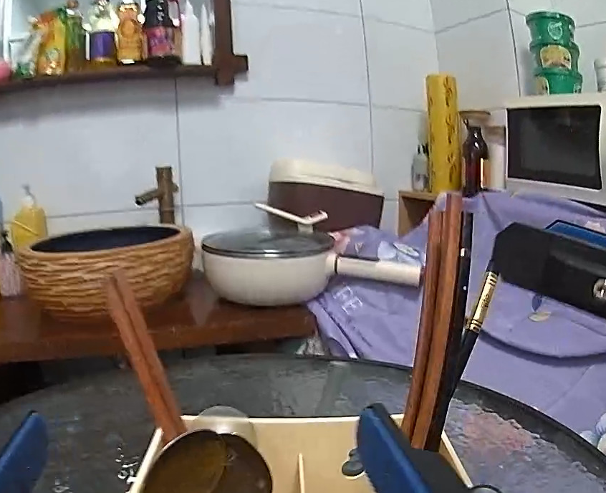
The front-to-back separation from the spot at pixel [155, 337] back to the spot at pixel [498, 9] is 357 mm.
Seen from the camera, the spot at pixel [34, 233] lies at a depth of 983 mm.
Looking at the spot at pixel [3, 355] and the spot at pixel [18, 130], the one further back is the spot at pixel [18, 130].
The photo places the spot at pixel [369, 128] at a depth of 1362 mm.
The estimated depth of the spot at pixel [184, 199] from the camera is 1184 mm.
